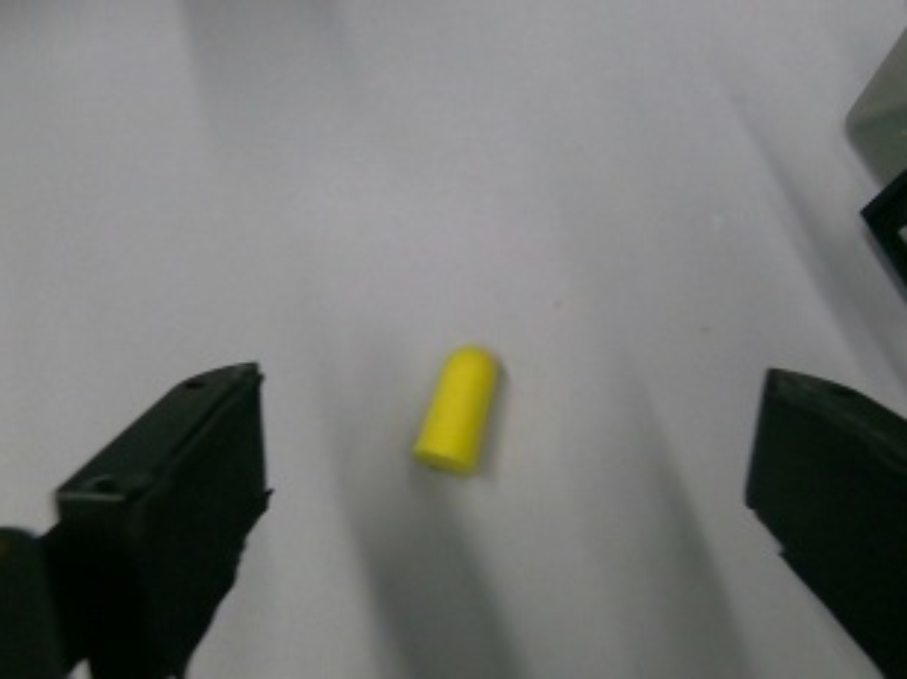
- depth of the yellow earplug: 5in.
- longest extent of the yellow earplug: 1in.
